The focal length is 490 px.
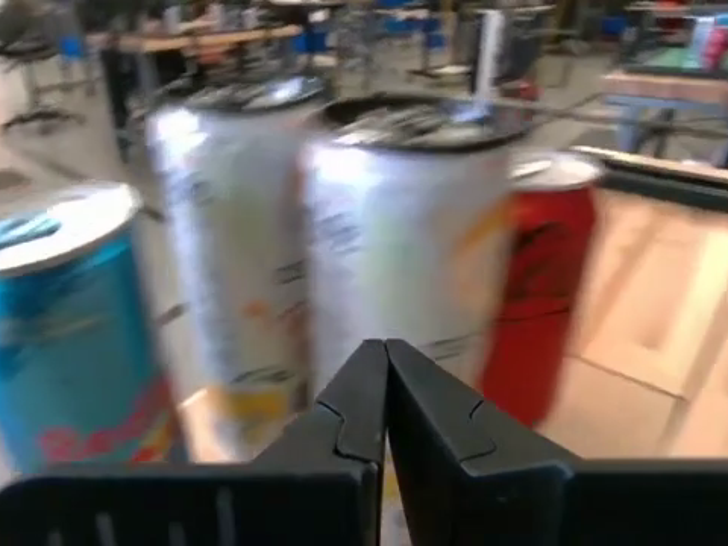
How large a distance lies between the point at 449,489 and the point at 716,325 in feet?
1.401

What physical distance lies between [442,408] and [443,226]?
0.054 m

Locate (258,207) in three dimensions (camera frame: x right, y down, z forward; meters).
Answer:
(-0.034, -0.021, 0.156)

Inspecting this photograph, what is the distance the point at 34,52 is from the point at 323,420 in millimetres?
5913

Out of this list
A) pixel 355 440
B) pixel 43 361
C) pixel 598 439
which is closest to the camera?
pixel 355 440

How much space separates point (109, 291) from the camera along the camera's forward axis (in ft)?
0.398

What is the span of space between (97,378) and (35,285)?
0.030m

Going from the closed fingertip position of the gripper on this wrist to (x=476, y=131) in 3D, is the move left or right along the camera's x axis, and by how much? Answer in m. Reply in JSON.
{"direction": "right", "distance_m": 0.022}

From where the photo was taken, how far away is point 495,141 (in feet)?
0.376

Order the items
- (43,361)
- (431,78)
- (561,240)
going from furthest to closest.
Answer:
(431,78)
(561,240)
(43,361)

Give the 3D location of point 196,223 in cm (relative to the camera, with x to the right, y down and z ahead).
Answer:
(-5.5, -1.6, 16.0)

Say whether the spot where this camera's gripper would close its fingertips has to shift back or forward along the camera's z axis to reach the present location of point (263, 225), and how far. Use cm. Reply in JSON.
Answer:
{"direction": "forward", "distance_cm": 5.0}

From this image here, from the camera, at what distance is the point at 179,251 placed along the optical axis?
0.564 feet

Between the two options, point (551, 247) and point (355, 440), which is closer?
point (355, 440)

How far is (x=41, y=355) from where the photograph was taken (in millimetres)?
113

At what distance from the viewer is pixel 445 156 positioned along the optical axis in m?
0.110

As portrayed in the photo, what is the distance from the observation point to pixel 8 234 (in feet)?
0.381

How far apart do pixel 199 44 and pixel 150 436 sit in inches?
139.20

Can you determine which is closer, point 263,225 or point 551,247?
point 263,225

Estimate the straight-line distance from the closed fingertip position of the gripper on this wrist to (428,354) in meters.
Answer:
0.029

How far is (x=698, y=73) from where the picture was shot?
57.50 inches

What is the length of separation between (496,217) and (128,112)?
4080mm

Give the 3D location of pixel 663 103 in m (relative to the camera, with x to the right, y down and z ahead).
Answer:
(0.880, -0.497, 1.480)

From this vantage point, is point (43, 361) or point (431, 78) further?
point (431, 78)

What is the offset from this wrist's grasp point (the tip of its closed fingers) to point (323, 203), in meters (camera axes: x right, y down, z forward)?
(-0.015, -0.038, 0.015)

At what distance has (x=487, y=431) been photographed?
66mm

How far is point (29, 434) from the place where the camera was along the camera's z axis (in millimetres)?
122
